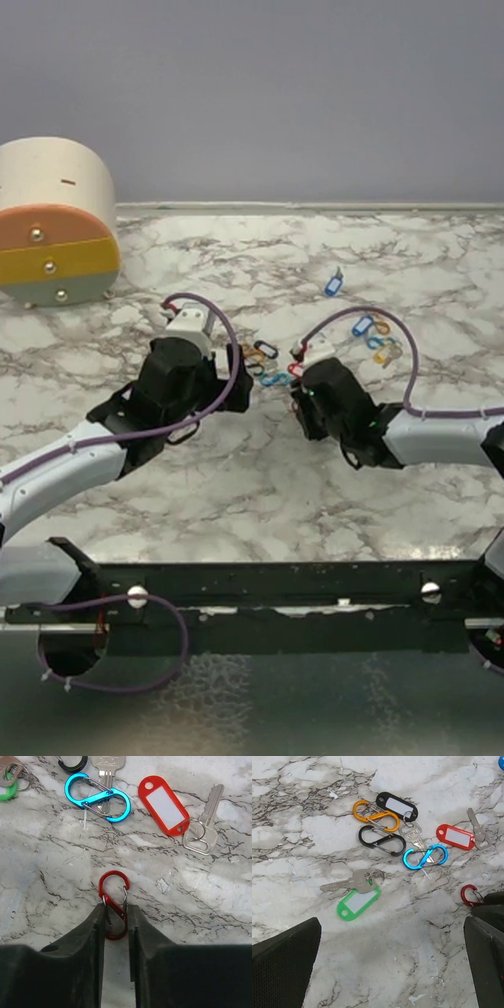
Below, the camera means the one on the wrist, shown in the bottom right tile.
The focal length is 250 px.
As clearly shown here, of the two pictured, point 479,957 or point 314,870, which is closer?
point 479,957

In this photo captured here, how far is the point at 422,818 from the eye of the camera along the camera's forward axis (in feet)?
0.942

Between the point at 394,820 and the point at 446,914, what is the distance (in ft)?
0.384

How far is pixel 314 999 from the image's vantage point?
0.754ft

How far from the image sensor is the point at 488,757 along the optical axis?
0.324m

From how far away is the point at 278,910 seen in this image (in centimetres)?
24.0

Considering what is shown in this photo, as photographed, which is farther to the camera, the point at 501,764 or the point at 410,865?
the point at 501,764

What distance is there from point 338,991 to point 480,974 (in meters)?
0.159

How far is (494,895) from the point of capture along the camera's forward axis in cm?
26.4

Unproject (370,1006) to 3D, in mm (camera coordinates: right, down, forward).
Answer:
(-7, 118, 237)

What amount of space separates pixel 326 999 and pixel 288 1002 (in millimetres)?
136

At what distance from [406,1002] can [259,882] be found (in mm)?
180

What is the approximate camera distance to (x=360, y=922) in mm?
251

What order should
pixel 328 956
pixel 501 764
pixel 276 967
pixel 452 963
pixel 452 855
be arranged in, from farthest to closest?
1. pixel 501 764
2. pixel 452 855
3. pixel 452 963
4. pixel 328 956
5. pixel 276 967

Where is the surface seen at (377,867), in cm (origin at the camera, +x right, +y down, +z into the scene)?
(0.0, -1.5, 26.5)

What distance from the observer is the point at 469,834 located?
0.288 m

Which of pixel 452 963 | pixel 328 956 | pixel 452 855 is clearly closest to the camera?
pixel 328 956

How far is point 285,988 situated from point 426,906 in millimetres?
185

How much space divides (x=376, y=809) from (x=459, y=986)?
20.8 centimetres

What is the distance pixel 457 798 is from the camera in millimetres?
302

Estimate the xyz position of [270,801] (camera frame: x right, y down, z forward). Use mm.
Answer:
(-103, -77, 259)

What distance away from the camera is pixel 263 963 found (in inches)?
3.56

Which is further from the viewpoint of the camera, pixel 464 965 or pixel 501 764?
pixel 501 764
